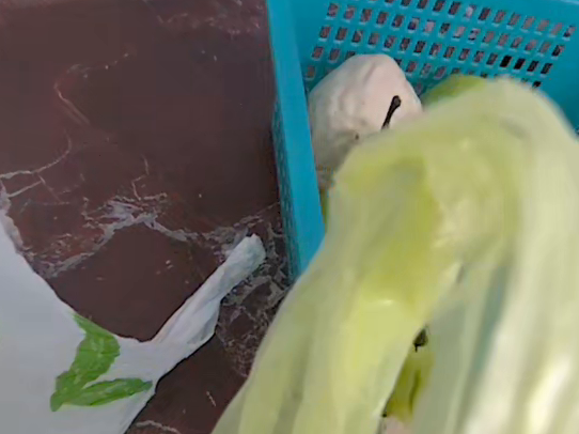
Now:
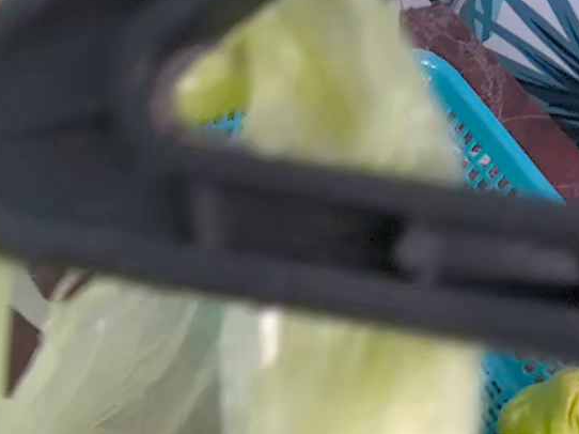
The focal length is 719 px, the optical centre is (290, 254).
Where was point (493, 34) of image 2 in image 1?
out of view
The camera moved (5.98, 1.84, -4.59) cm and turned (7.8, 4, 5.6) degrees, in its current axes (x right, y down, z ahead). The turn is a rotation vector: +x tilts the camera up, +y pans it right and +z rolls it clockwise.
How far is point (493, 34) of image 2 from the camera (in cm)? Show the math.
In image 1: out of view, so can't triangulate
Depth by eye ≈ 84.5 cm
